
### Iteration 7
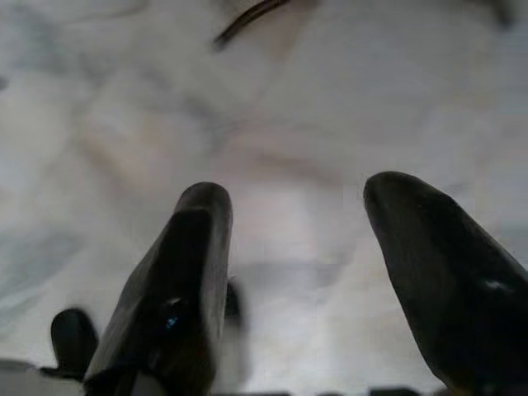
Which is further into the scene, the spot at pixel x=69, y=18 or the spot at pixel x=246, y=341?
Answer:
Of the pair the spot at pixel x=69, y=18 and the spot at pixel x=246, y=341, the one farther out is the spot at pixel x=69, y=18.
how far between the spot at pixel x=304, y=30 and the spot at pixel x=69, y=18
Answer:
The distance from the spot at pixel x=304, y=30 to the spot at pixel x=69, y=18 is 0.550 metres.

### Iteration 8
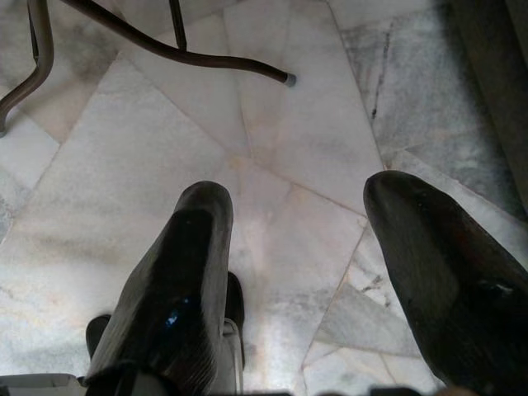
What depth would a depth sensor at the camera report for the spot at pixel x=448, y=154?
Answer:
The scene depth at the spot at pixel x=448, y=154 is 0.677 metres.

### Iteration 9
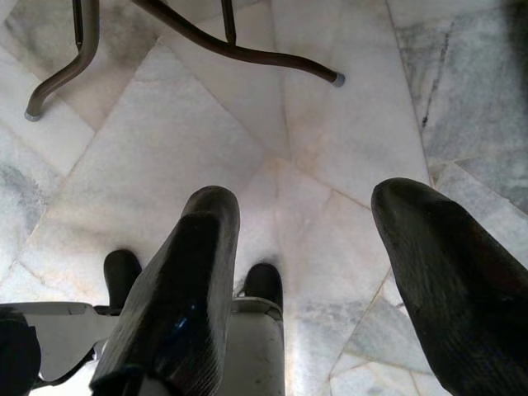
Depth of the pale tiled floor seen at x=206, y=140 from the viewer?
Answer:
The image puts the pale tiled floor seen at x=206, y=140 at a depth of 0.658 metres.
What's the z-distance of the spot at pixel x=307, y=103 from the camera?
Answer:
The camera sees the spot at pixel x=307, y=103 at a depth of 0.656 metres.
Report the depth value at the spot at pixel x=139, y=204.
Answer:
The distance between the lens and the spot at pixel x=139, y=204 is 0.655 metres.
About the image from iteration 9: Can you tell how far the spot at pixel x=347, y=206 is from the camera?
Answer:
The depth of the spot at pixel x=347, y=206 is 0.638 metres.
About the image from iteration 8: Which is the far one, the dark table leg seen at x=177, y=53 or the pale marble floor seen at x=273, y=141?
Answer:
Depth comparison of the dark table leg seen at x=177, y=53 and the pale marble floor seen at x=273, y=141: the farther is the pale marble floor.

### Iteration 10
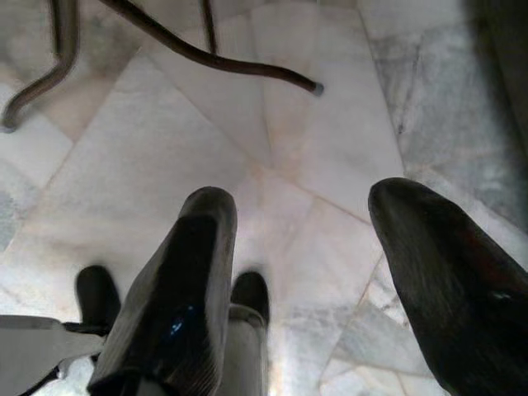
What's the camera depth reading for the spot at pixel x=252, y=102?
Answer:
The spot at pixel x=252, y=102 is at a depth of 0.668 metres.
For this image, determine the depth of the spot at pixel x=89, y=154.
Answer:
The camera sees the spot at pixel x=89, y=154 at a depth of 0.652 metres.
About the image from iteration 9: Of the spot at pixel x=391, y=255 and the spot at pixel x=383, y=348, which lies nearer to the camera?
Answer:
Of the spot at pixel x=391, y=255 and the spot at pixel x=383, y=348, the camera is closer to the spot at pixel x=391, y=255.
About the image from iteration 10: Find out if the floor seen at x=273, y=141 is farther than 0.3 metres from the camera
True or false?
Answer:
True
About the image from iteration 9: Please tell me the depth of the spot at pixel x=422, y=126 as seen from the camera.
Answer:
Along the camera's viewing axis, the spot at pixel x=422, y=126 is 0.648 metres out.
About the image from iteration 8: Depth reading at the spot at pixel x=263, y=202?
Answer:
Seen from the camera, the spot at pixel x=263, y=202 lies at a depth of 0.663 metres.
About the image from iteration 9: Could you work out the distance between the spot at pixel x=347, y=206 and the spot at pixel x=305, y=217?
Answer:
A string stretched from the spot at pixel x=347, y=206 to the spot at pixel x=305, y=217 would measure 0.083 metres.
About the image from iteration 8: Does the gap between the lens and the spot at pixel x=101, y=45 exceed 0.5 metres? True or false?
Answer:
True
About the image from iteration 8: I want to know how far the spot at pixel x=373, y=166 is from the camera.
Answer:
The estimated depth of the spot at pixel x=373, y=166 from the camera is 0.672 metres.
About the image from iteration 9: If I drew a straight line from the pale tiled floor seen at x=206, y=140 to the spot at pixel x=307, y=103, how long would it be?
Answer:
Going straight from the pale tiled floor seen at x=206, y=140 to the spot at pixel x=307, y=103 covers 0.211 metres.
